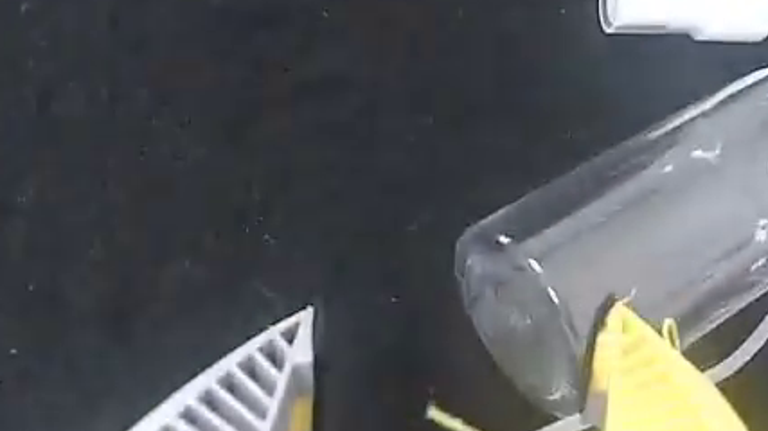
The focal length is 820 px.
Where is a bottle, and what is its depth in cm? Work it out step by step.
Position in the image: (684, 221)
Edges: (645, 131), (748, 300)
Apparent size = sqrt((748 - 645)^2 + (300 - 131)^2) = 198 px
True size ≈ 3.9 cm
Depth = focal length * true size / apparent size = 820 * 3.9 / 198 = 16.2 cm
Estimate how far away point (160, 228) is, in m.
0.178
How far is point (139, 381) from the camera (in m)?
0.163
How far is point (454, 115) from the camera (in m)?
0.200
